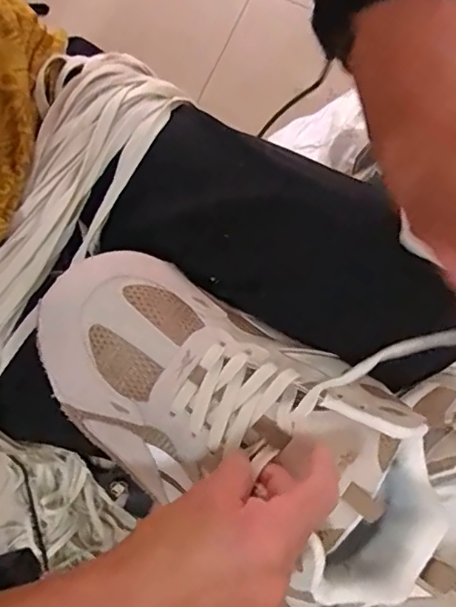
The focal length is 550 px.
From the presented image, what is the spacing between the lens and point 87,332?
0.314 metres

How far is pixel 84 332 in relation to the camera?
0.315 metres

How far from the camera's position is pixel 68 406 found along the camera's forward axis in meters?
0.334

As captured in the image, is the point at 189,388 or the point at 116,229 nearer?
the point at 189,388

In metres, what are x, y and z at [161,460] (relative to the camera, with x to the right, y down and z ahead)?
(-0.041, 0.097, 0.337)

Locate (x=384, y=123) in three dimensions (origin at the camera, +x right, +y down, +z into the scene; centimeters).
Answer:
(6.4, -7.4, 22.5)

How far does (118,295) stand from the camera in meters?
0.314

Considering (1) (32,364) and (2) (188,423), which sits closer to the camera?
(2) (188,423)

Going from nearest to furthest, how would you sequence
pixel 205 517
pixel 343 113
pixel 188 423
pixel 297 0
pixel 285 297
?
pixel 205 517 < pixel 188 423 < pixel 285 297 < pixel 343 113 < pixel 297 0

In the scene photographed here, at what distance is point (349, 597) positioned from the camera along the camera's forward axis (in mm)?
327

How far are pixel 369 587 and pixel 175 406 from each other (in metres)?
0.159

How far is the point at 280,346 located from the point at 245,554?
132mm

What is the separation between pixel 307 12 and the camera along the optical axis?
0.775 metres

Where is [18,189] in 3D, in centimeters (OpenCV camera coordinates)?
(-13.6, -7.4, 35.6)

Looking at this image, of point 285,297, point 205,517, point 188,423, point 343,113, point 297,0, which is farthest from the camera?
point 297,0

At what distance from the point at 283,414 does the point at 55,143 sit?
23.0cm

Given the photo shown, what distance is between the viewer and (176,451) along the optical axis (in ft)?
1.072

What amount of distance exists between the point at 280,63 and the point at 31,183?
0.559m

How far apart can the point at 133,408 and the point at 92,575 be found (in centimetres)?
10.4

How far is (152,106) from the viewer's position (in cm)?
37.5

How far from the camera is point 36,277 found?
1.164ft

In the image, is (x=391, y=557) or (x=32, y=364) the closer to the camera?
(x=391, y=557)

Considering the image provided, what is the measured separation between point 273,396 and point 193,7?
0.700 metres
